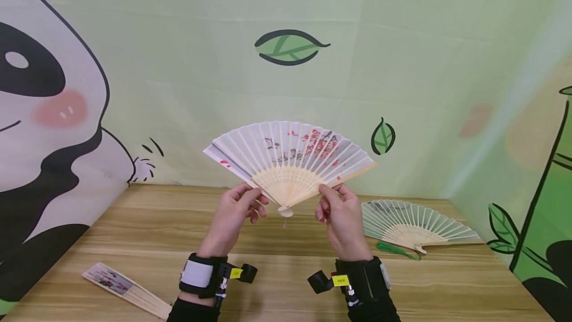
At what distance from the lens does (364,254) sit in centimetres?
34.0

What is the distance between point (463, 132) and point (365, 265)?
514 mm

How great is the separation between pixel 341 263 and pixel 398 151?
0.405 m

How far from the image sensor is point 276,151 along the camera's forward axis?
441 mm

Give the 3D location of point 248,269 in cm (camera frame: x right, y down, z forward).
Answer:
(-6.7, 19.6, 37.5)

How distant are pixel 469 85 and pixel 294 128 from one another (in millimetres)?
425

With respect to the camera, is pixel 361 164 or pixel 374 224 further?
pixel 374 224

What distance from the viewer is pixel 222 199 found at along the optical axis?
0.393 m

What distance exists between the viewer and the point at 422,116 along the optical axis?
1.870 ft

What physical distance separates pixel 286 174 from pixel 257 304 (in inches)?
11.05

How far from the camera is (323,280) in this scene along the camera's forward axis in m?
0.339

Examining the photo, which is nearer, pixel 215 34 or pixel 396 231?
pixel 215 34

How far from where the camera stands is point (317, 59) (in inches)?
18.15

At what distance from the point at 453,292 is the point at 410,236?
142 millimetres

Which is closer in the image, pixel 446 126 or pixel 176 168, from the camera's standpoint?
pixel 446 126

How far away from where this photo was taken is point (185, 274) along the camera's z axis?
1.085 ft

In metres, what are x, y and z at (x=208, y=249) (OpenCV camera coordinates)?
(-0.120, 0.145, 0.342)

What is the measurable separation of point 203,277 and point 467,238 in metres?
0.644

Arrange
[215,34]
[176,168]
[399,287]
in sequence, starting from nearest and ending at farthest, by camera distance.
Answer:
[215,34], [399,287], [176,168]

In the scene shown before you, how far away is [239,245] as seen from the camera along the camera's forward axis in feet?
1.767

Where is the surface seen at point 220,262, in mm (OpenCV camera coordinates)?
(-104, 171, 350)

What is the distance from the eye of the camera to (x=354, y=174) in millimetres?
428

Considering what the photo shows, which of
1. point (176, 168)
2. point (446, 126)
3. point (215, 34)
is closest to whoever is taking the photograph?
point (215, 34)
